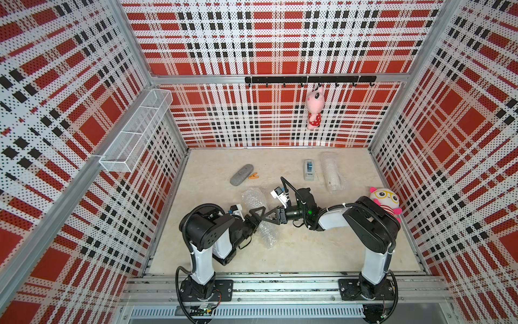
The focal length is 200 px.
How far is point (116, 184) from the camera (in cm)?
72.5
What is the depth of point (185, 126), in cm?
114.8
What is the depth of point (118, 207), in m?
0.736
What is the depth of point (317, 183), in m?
1.077
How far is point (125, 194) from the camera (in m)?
0.774
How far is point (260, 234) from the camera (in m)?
0.825
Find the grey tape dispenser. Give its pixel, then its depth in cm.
(309, 165), 108.1 cm
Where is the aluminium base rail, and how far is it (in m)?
(158, 299), 0.733 m
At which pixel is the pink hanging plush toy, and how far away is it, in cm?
(314, 103), 92.4 cm
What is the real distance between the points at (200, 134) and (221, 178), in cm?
31.5
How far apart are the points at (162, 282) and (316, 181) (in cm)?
82.9
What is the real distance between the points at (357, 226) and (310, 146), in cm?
83.4
